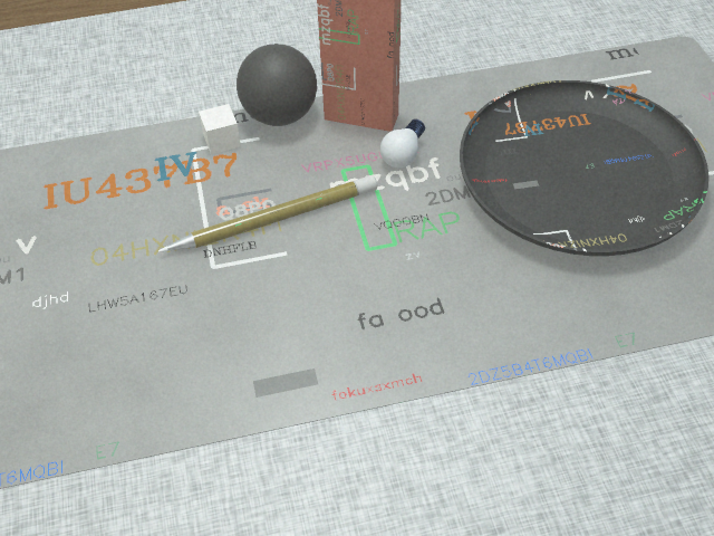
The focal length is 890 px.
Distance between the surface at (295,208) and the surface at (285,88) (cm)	8.5 centimetres
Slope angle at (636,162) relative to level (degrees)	0°
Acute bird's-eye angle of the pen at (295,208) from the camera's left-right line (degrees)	23°
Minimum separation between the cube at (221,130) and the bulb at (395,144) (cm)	10.0 centimetres
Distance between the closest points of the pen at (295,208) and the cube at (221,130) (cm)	7.0 centimetres
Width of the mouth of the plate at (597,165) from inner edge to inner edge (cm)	15.8 centimetres
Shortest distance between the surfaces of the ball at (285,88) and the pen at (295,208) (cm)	6.4 centimetres
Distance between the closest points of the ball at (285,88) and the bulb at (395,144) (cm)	5.8 centimetres
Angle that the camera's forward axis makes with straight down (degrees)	39°
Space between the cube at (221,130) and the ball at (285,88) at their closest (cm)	0.8 centimetres
